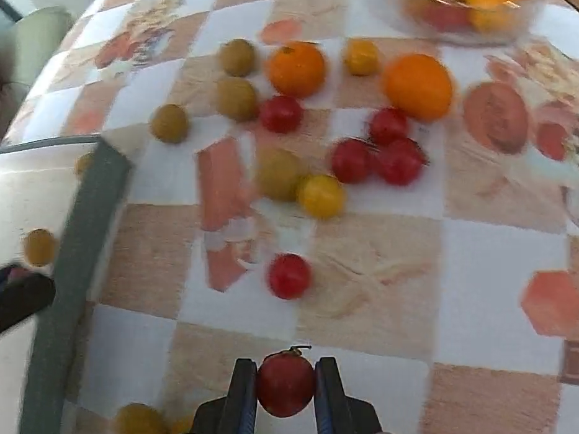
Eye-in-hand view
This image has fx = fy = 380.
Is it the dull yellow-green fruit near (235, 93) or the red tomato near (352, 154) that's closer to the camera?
Pretty sure it's the red tomato.
